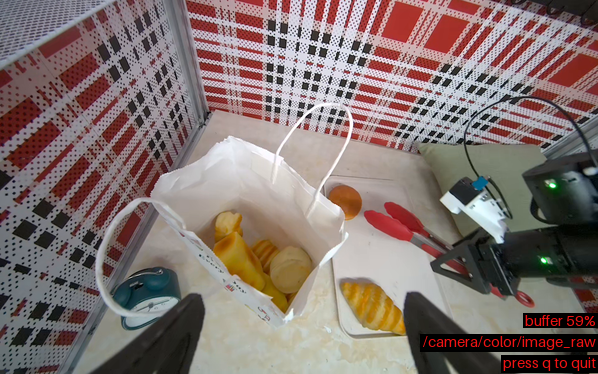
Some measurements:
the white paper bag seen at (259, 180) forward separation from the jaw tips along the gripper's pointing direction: 9.7 inches
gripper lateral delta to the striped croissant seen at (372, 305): right 5.5 inches
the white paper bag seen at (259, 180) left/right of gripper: left
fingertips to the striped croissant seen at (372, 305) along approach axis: 8.2 inches
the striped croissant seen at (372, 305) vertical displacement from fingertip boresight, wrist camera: down 11.8 inches
